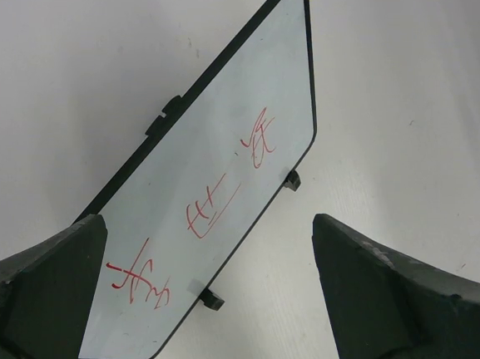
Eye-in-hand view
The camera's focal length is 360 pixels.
Lateral shift needed to align the end effector with the short red stroke @ (140,280)? Use a full sentence.
The left-right offset of the short red stroke @ (140,280) with respect to the end effector is 5.0 centimeters to the left.
How far does the hand have to reach forward to get level with the short red stroke @ (140,280)? Use a full sentence.
Measured along the approach axis, the fingertips are short of the short red stroke @ (140,280) by 2.6 centimeters.
